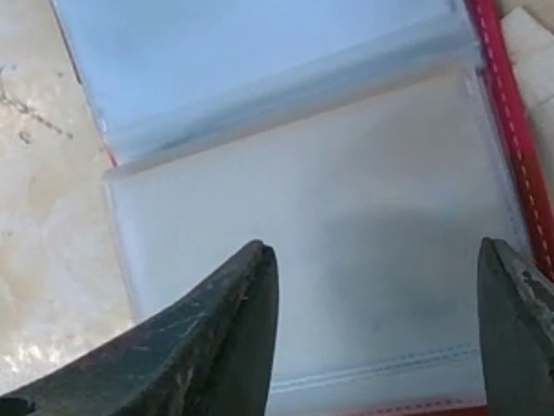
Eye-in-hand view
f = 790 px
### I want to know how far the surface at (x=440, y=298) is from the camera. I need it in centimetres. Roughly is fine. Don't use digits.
sixteen centimetres

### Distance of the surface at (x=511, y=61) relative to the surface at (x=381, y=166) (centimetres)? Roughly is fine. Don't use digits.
three centimetres

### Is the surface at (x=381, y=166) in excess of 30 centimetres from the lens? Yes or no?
no

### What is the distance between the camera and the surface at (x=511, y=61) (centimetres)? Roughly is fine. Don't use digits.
fifteen centimetres

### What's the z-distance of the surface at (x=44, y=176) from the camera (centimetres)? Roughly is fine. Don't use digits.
twenty-two centimetres

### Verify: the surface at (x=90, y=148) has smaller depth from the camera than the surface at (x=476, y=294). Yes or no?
no

